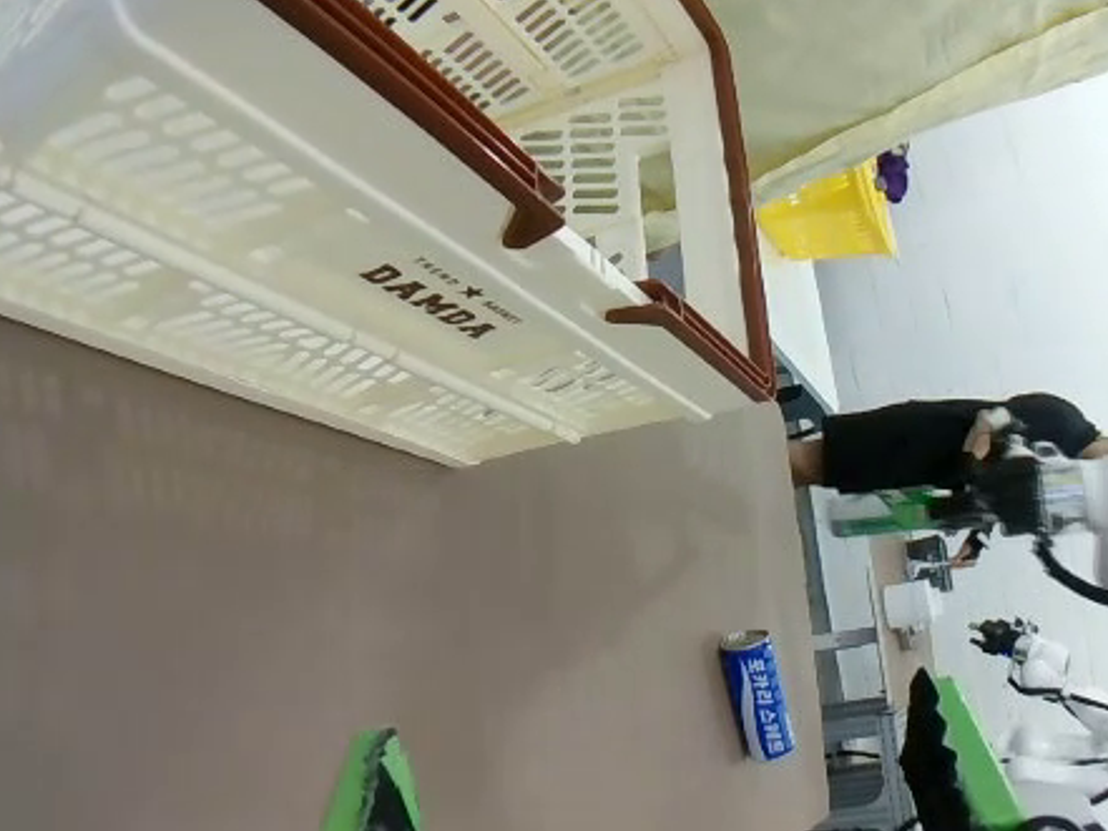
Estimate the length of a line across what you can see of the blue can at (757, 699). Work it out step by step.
Real span ≈ 13.7 cm
Edge pixels: (741, 634), (772, 758)
Span in pixels = √((772 - 741)² + (758 - 634)²) = 128 px
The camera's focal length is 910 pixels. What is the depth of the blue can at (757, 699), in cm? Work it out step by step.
Distance = focal length · real span / span in pixels = 910 · 13.7 / 128 = 97.4 cm
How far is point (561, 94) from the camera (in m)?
0.570
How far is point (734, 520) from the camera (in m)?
1.030
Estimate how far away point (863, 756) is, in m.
2.952
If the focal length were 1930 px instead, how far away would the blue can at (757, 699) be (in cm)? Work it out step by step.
Distance = focal length · real span / span in pixels = 1930 · 13.7 / 128 = 206.6 cm
